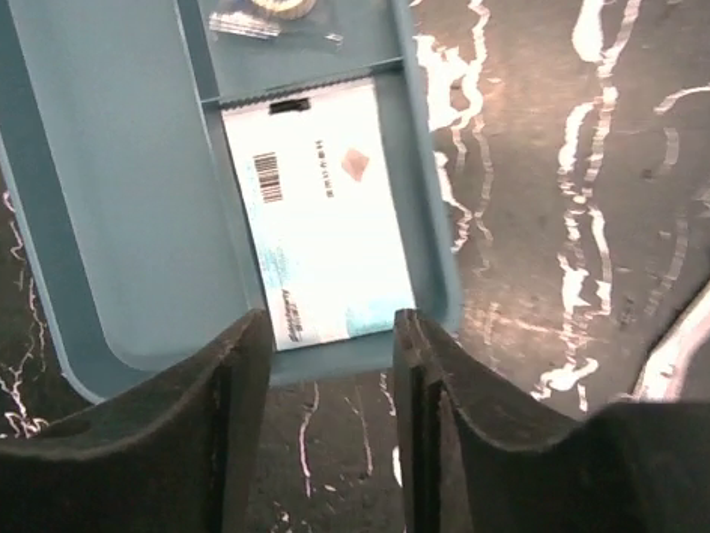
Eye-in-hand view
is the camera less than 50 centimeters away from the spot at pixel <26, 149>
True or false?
true
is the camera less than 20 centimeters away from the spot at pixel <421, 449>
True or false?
true
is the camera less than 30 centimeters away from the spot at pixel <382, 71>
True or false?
true
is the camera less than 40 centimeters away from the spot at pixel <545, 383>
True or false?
true
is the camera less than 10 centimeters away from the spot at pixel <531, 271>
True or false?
false
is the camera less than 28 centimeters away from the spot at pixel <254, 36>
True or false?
true
